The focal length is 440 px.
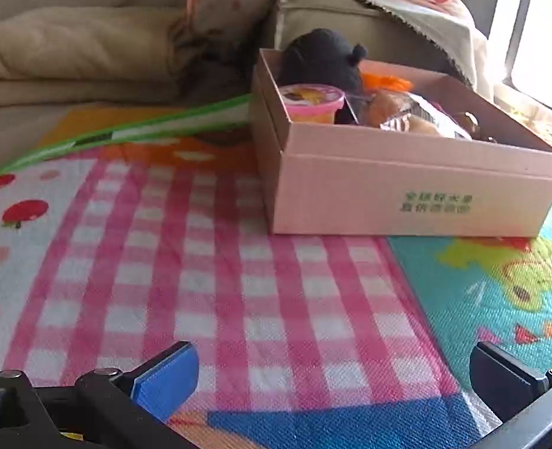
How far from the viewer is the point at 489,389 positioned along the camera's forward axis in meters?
0.112

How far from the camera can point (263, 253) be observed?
239 mm

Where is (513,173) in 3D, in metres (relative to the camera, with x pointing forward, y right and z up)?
(0.249, 0.150, 0.034)

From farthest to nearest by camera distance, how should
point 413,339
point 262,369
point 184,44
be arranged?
point 184,44 → point 413,339 → point 262,369

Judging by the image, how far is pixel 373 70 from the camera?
39.0cm

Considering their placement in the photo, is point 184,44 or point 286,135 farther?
point 184,44

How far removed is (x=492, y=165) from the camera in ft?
0.801

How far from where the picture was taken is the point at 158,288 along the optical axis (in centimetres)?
20.2

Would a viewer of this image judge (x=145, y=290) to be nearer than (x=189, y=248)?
Yes

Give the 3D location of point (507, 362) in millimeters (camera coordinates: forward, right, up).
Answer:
(103, 62, -37)

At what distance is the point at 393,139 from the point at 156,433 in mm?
197

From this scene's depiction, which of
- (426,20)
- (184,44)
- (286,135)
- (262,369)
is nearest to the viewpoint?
(262,369)

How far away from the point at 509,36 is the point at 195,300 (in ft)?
11.349

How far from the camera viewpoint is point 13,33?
556 mm

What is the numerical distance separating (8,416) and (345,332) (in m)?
0.148

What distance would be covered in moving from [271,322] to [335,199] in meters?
0.083

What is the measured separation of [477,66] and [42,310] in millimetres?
474

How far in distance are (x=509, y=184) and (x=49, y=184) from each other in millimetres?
301

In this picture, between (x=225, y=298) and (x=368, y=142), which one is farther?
(x=368, y=142)

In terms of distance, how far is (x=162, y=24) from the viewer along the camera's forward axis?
609 millimetres

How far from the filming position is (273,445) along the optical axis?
0.142 metres

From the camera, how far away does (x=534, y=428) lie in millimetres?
64

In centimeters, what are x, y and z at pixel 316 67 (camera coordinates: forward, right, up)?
(32.7, 3.0, 12.2)
